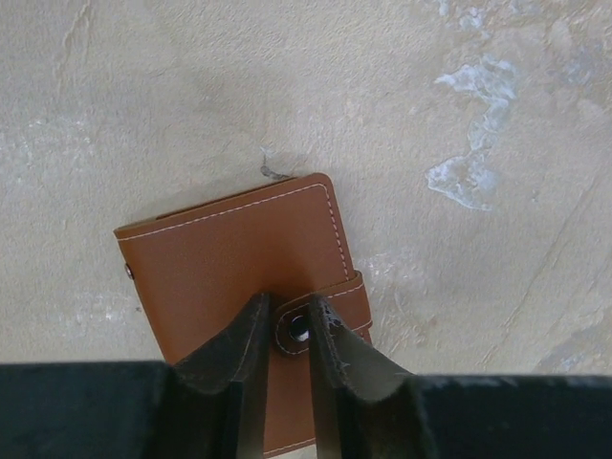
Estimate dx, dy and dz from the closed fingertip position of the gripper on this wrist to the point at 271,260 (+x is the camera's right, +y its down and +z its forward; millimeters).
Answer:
(-7, -17, 2)

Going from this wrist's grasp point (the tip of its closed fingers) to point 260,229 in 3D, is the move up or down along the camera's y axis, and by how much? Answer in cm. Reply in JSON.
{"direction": "up", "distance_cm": 2.8}

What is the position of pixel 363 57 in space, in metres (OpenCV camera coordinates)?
(0.021, -0.063, 0.153)

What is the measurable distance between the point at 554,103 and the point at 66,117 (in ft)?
0.61

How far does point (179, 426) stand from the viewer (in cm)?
4.0

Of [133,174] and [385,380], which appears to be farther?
[133,174]

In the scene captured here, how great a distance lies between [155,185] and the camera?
153 mm

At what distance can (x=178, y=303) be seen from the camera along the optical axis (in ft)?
0.49

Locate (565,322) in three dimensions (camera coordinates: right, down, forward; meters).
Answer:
(0.120, 0.043, 0.193)

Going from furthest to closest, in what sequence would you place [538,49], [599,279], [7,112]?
[599,279]
[538,49]
[7,112]

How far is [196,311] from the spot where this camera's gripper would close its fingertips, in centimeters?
3.5

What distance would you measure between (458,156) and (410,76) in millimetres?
37

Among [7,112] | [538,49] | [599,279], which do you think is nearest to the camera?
[7,112]

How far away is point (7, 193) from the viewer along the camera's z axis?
0.479 feet

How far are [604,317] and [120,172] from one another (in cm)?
22.1

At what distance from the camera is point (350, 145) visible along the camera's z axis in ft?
0.52

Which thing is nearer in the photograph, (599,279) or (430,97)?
(430,97)

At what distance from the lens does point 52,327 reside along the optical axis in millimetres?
159

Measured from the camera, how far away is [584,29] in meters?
0.16

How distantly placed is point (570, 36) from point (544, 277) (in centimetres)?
9.9

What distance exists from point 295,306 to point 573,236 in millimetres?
127

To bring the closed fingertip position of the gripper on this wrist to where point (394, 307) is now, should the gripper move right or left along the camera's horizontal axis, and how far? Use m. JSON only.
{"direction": "right", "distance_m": 0.043}

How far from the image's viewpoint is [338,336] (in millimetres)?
100

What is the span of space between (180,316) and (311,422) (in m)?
0.07

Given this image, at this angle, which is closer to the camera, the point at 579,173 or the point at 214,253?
the point at 214,253

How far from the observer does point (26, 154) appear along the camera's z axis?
14.4 centimetres

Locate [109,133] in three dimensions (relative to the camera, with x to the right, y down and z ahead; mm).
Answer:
(-70, -34, 146)
